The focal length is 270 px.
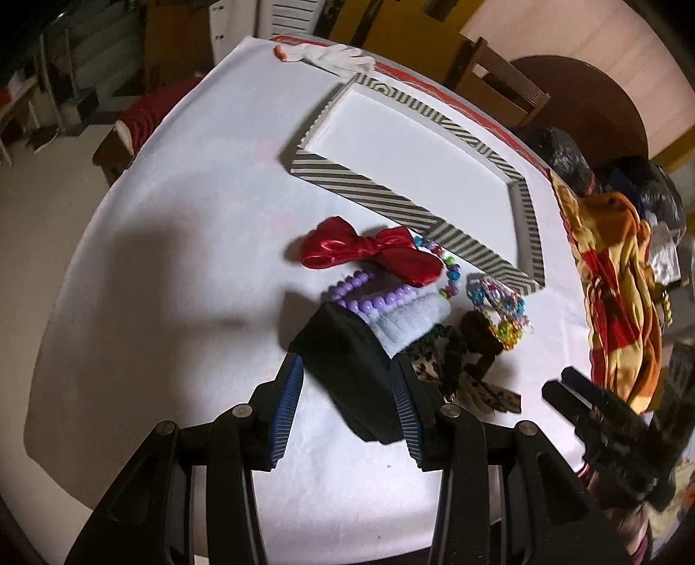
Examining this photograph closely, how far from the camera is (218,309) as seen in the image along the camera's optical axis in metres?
0.18

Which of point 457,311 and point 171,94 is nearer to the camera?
point 457,311

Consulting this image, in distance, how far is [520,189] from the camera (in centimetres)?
36.0

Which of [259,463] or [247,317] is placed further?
[247,317]

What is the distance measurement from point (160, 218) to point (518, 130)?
1.21 metres

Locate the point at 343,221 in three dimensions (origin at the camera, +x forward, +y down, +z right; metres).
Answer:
(0.224, -0.061, -0.004)

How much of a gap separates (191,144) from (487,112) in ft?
3.40

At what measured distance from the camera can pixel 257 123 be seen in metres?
0.24

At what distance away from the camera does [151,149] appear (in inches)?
7.50

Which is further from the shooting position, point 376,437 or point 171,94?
point 171,94

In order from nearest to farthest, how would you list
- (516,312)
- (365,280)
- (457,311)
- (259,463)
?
(259,463)
(365,280)
(457,311)
(516,312)

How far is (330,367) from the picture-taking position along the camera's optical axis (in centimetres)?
15.5

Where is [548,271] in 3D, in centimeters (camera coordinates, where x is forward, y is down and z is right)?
(36.0, -3.4, 34.0)

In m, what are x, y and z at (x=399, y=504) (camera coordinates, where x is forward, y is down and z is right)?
(0.173, 0.183, 0.044)

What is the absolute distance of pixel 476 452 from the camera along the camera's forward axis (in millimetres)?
56

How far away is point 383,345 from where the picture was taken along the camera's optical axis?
17.4cm

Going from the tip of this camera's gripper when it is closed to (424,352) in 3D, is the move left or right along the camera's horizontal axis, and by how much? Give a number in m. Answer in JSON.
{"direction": "right", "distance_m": 0.058}

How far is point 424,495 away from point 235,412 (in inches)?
8.23

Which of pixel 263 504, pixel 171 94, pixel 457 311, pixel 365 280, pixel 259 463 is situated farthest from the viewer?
pixel 171 94

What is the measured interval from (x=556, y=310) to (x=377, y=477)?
0.37m

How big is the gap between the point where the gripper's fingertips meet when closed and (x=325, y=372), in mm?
31

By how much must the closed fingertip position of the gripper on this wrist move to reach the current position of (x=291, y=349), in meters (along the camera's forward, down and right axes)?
(0.034, 0.002, -0.036)

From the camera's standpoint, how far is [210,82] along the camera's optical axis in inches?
9.79

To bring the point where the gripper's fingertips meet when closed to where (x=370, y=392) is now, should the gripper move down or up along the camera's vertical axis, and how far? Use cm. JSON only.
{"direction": "down", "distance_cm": 2.6}

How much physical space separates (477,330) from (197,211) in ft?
0.90

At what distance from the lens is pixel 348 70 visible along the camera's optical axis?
1.142ft
